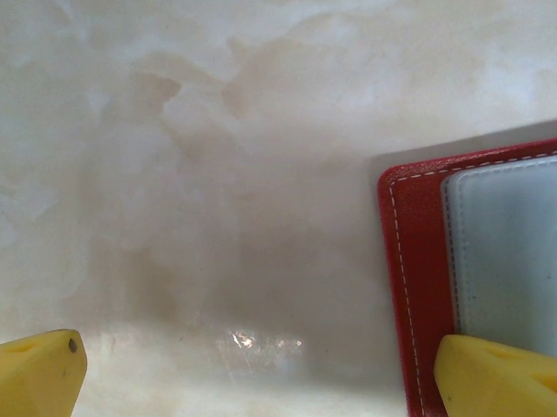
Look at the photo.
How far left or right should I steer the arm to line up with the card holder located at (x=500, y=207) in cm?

Right 5.6 centimetres.

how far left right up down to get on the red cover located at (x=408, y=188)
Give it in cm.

Right 3.7 centimetres / up 4.0 centimetres.

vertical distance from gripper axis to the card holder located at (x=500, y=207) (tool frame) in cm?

Up 3.8 centimetres.

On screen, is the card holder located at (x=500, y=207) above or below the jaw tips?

Above.

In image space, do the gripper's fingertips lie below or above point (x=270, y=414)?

Above.

